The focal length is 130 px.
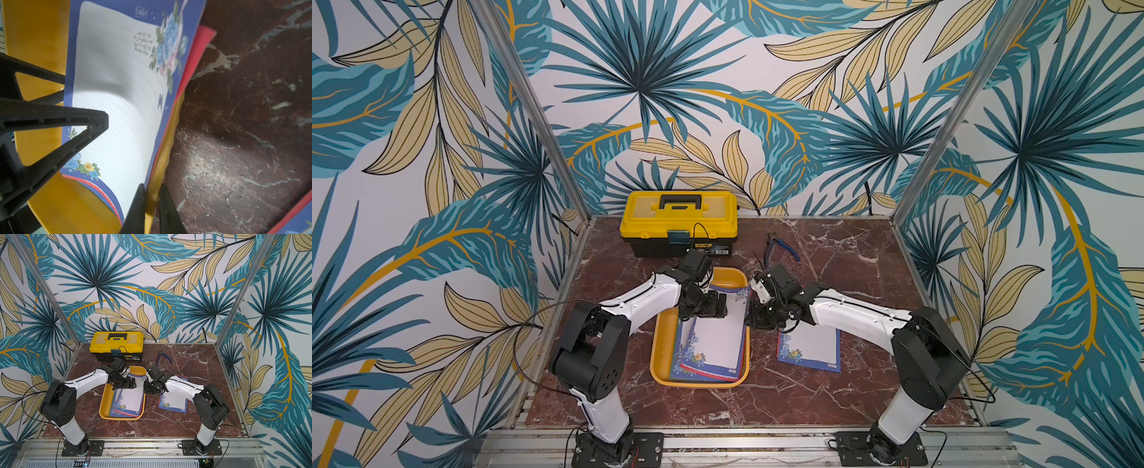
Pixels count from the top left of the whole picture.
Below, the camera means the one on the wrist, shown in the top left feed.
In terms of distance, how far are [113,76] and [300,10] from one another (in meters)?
0.157

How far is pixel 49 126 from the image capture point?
0.261ft

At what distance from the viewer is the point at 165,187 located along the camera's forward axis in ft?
0.289

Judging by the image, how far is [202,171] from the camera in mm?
145

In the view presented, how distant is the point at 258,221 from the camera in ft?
0.418

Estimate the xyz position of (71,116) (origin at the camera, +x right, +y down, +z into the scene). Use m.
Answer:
(-0.058, 0.000, 0.088)

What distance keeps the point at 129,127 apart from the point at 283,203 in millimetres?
155

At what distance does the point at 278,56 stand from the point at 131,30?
12.3 centimetres

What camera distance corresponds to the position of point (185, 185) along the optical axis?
157 millimetres

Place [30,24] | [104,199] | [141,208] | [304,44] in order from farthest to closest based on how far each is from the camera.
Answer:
[104,199] > [30,24] > [304,44] > [141,208]

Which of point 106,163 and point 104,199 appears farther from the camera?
point 104,199

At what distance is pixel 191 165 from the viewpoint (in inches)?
5.89

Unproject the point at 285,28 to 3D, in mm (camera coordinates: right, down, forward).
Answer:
(95, -60, 99)

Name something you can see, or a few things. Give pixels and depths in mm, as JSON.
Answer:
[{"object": "top blue floral sheet", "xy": [113, 81], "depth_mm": 142}]

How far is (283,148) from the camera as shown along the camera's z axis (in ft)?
0.364

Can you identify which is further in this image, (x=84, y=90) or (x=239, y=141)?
(x=84, y=90)

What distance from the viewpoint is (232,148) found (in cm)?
12.8

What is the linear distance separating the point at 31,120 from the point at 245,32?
0.161 meters
